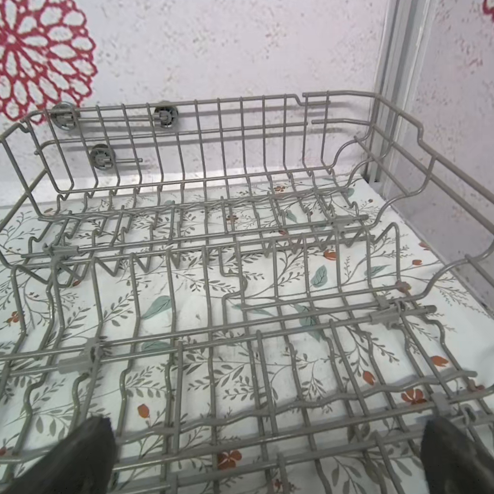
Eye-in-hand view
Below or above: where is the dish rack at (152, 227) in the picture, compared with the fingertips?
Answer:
above
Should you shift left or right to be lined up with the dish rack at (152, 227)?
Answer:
left
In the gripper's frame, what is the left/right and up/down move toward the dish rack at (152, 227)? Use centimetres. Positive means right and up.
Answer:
(-12.7, -5.2)
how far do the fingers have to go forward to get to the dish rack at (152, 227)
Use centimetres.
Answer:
27.4
